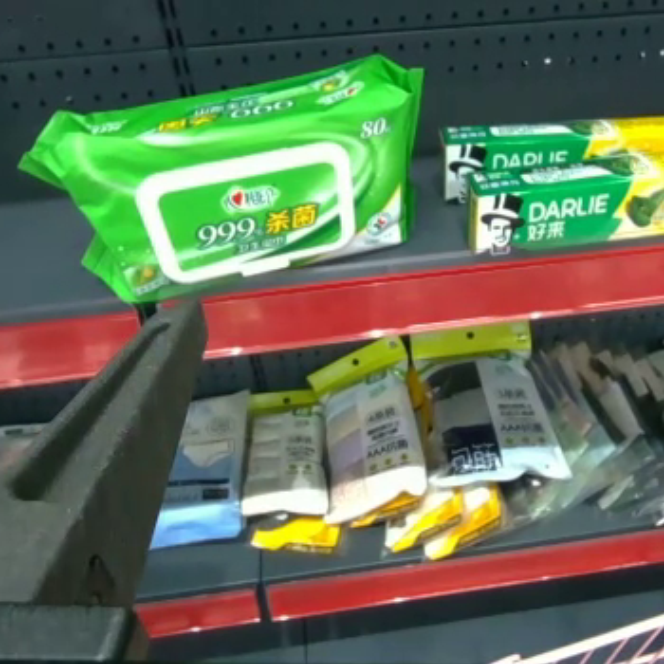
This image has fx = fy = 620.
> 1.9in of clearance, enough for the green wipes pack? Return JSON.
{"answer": false}
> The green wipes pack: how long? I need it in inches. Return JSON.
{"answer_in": 7.4}
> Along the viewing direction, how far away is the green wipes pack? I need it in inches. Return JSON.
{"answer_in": 13.4}
